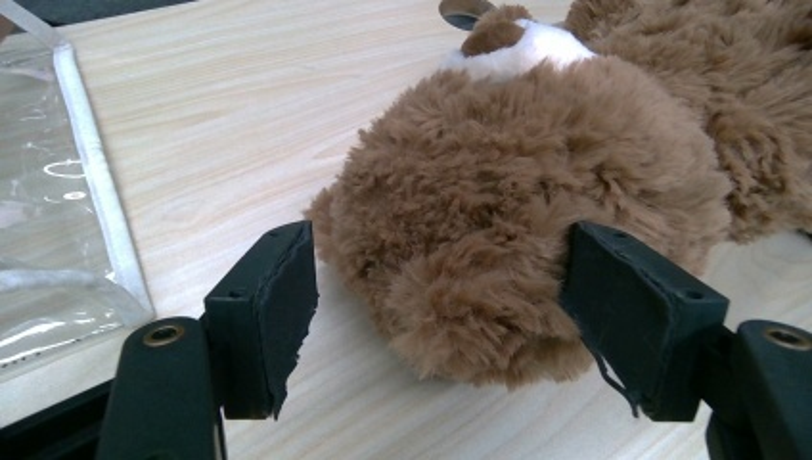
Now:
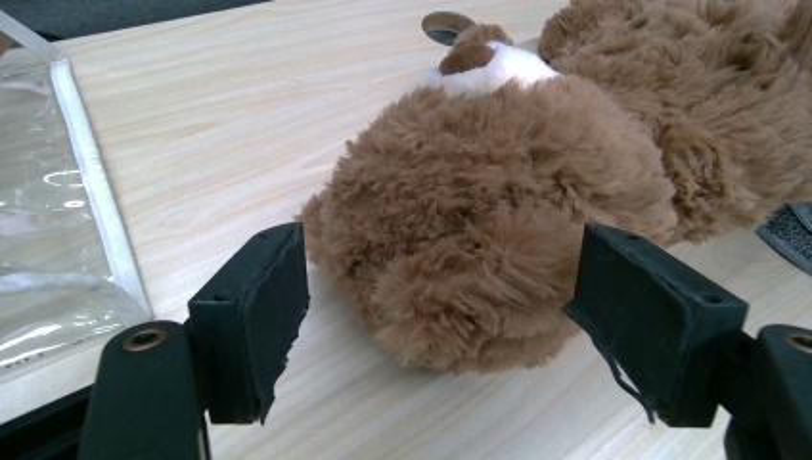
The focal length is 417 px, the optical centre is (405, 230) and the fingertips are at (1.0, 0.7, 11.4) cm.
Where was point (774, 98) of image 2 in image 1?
out of view
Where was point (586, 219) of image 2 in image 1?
[632, 219]
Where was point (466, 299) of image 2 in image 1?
[499, 298]
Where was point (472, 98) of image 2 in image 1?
[499, 81]
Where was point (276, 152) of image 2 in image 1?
[285, 142]
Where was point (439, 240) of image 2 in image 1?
[464, 237]
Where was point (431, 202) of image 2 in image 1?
[454, 198]
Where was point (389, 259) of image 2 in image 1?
[406, 260]
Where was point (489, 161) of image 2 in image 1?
[520, 153]
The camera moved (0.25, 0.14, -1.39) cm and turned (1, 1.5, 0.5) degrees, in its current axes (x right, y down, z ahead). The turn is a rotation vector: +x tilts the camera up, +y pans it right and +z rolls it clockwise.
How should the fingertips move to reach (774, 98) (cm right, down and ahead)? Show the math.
In image 1: out of view, so can't triangulate
Depth by eye ≈ 15.4 cm
Right of the camera ≈ 13.8 cm
Down from the camera ≈ -4.9 cm
From the fingertips = (right, down, depth) - fingertips = (13.8, -4.9, 15.4) - (1.0, 0.7, 11.4) = (12.8, -5.6, 4.0) cm
Is that point where the fingertips would close? no
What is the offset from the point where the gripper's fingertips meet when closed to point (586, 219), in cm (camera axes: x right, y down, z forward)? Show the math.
In image 1: (632, 219)
Lens distortion: small
Corrected for the turn = (632, 219) rotated by (-1, -1.5, -0.5) degrees = (618, 224)
Shift in x = 618 - 586 = 32 px
Pixels from centre = 618 - 405 = 213 px
Depth = (focal length * move right - pixels from centre * move ahead) / shift = (417 * 0.25 - 213 * (-1.39)) / 32 = (104.25 - (-296.07)) / 32 = 400.32 / 32 = 12.5 cm
Right of the camera = (x - centre x) * depth / focal length = (586 - 405) * 12.5 / 417 = 5.4 cm
Down from the camera = (y - centre y) * depth / focal length = (219 - 230) * 12.5 / 417 = -0.3 cm
From the fingertips = (right, down, depth) - fingertips = (5.4, -0.3, 12.5) - (1.0, 0.7, 11.4) = (4.4, -1.0, 1.1) cm
Is that point where the fingertips would close? maybe
